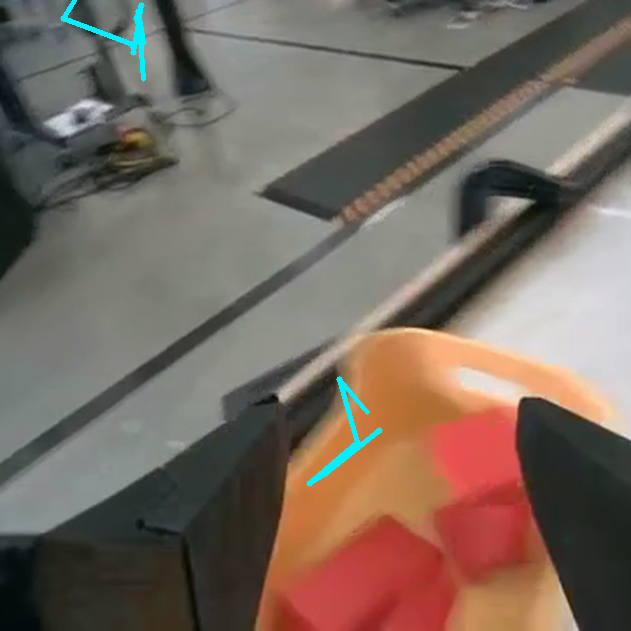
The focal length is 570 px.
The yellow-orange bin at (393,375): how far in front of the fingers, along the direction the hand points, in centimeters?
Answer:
Along where the gripper points, the separation between its tips and the yellow-orange bin at (393,375) is 13.2 cm.
